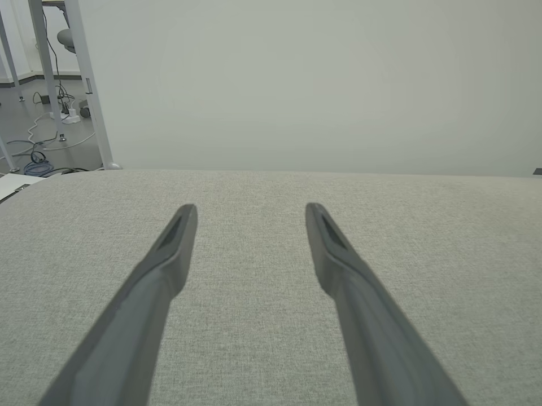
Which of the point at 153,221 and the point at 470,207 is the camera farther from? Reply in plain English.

Ranking the point at 153,221 and the point at 470,207 by depth, the farther comes out as the point at 470,207.

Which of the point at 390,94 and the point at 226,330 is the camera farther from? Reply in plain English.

Ranking the point at 390,94 and the point at 226,330 by depth, the farther comes out as the point at 390,94.

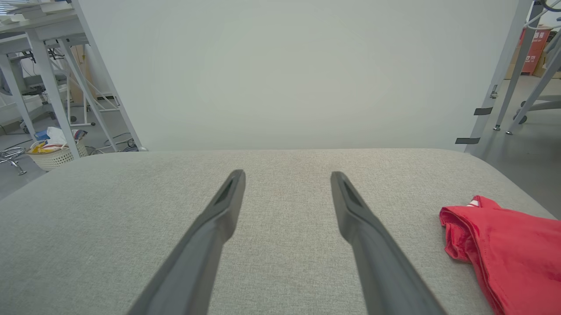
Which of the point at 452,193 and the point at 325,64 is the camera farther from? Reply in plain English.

Ranking the point at 452,193 and the point at 325,64 by depth, the farther comes out as the point at 325,64.

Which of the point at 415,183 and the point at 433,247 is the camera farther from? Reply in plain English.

Ranking the point at 415,183 and the point at 433,247 by depth, the farther comes out as the point at 415,183.

